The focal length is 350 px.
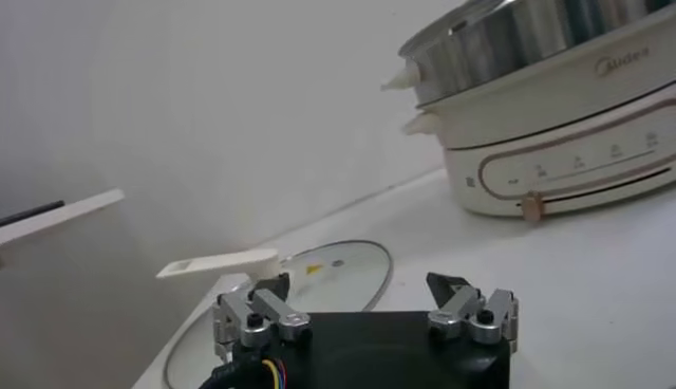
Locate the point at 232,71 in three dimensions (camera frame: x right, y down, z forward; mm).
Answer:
(-221, -257, 705)

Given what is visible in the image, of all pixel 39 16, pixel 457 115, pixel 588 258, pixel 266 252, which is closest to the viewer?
pixel 588 258

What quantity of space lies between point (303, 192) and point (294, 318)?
60.9 centimetres

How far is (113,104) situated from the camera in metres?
0.720

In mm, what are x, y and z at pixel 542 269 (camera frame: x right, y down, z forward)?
(159, 56, 273)

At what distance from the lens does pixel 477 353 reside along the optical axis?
13.6 centimetres

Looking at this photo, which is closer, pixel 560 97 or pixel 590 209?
pixel 560 97

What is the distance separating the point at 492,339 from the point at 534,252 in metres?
0.187

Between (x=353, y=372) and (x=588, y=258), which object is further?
(x=588, y=258)

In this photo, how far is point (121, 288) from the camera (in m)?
0.817

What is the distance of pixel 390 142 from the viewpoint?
735 mm

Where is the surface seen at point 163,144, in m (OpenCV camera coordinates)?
(-0.381, -0.114, 0.739)

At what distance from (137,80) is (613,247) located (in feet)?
2.688

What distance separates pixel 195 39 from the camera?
692mm

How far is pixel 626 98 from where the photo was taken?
0.892ft

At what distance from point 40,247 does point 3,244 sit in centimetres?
49.4

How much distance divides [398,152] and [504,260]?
46.0 centimetres

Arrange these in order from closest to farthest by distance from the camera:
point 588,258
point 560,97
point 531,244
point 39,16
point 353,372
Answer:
point 353,372
point 588,258
point 560,97
point 531,244
point 39,16

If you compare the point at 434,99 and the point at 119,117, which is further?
the point at 119,117

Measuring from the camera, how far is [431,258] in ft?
1.209

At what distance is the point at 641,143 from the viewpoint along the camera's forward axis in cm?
27.9

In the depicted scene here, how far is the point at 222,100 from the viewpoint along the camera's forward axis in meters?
0.718

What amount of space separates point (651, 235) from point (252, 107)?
659mm
